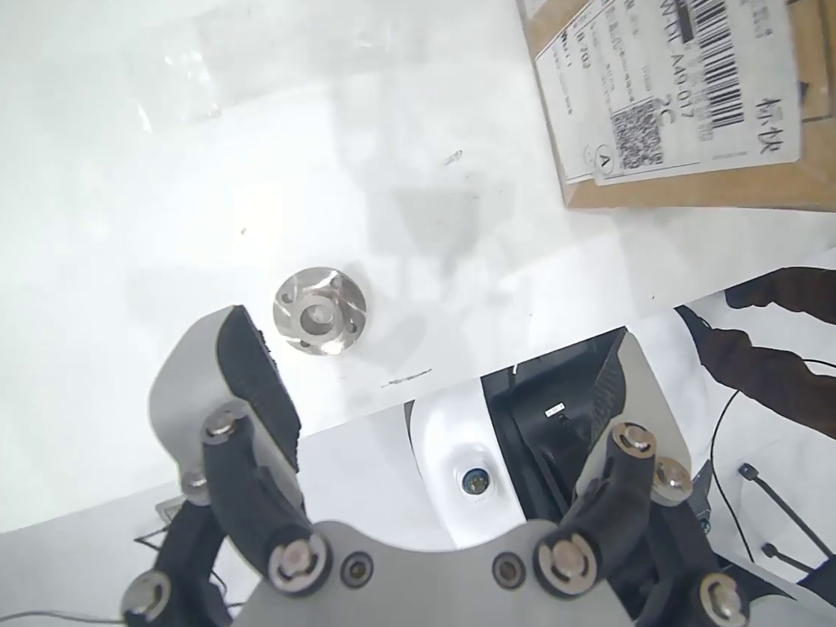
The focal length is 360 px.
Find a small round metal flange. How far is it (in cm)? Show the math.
Pixel: (320, 312)
Endpoints: (272, 313), (366, 309)
Size in the image = √((366 - 272)² + (313 - 309)²) = 94 px
True size ≈ 5.7 cm
Depth = focal length · true size / size in the image = 360 · 5.7 / 94 = 21.8 cm
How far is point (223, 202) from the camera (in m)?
0.201
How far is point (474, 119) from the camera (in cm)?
21.5
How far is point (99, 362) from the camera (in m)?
0.210
